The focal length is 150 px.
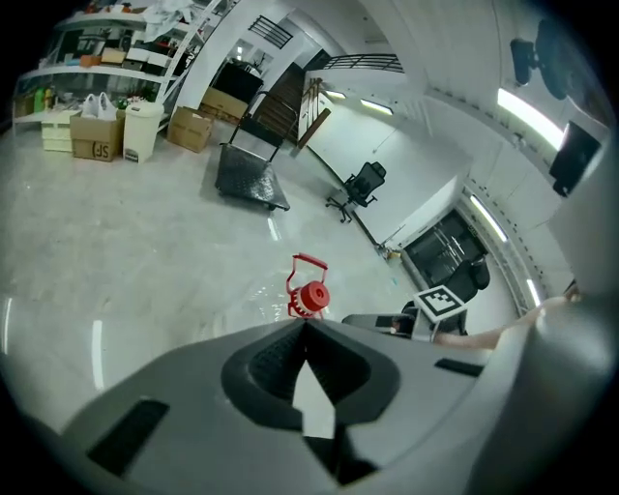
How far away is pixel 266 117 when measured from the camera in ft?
9.112

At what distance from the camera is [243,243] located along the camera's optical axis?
89.5cm

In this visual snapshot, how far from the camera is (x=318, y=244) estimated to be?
153.4cm

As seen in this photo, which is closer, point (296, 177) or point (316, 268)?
point (316, 268)

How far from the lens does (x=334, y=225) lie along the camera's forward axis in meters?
2.230

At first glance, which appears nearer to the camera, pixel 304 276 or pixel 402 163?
pixel 304 276

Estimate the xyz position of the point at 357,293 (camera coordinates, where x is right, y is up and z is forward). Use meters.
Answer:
(0.525, -0.478, 1.446)

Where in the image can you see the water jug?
(309, 295)

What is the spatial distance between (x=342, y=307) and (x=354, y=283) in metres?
0.455

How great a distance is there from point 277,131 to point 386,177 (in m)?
2.887

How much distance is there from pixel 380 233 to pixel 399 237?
960mm

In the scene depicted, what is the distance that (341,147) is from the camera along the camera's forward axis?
13.126 ft

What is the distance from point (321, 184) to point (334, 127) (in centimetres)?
356.6

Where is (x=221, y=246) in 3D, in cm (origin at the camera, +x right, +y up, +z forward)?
(-49.4, 1.0, 77.2)

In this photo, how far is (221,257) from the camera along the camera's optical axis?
736mm

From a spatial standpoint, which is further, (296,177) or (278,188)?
(296,177)

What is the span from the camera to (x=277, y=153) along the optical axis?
6.027 ft

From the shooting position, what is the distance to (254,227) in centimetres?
105.4
